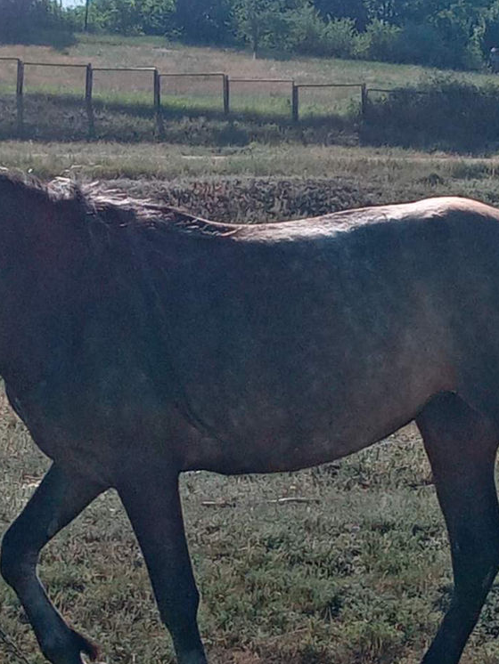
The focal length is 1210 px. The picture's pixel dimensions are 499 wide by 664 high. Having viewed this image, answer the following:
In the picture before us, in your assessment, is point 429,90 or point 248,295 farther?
point 429,90

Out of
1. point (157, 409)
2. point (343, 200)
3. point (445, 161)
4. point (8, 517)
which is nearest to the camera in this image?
point (157, 409)

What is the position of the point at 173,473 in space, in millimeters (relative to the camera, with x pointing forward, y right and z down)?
(4621, -291, 543)

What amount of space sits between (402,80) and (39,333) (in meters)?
42.5

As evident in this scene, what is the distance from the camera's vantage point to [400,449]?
30.1ft

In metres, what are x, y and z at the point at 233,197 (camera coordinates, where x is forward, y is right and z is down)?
(19.85, -0.25, -2.19)

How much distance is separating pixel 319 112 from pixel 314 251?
3281 cm

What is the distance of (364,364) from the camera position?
15.7 feet

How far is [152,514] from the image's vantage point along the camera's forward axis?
457cm

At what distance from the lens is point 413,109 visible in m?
37.6

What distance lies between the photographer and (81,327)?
461 cm

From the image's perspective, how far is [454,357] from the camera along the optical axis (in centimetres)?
488

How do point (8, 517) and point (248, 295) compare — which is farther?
point (8, 517)

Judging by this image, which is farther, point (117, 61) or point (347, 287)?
point (117, 61)

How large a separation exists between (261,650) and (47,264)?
2111 mm

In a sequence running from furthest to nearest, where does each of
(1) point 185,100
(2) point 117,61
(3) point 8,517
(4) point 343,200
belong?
(2) point 117,61
(1) point 185,100
(4) point 343,200
(3) point 8,517

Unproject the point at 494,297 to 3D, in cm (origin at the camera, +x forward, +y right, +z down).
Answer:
(482, 97, -14)

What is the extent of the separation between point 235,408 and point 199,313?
0.39 meters

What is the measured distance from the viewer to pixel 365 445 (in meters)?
4.96

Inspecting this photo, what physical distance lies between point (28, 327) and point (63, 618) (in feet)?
4.70

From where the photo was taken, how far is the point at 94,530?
684cm

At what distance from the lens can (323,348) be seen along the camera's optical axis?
15.6ft

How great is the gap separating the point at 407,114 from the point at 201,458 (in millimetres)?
33754
